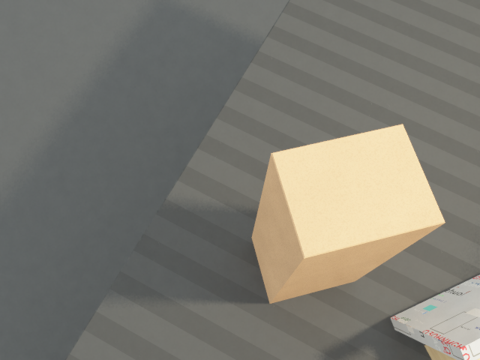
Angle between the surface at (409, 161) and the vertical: 90 degrees
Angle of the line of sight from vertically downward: 22 degrees
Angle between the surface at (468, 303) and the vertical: 19 degrees
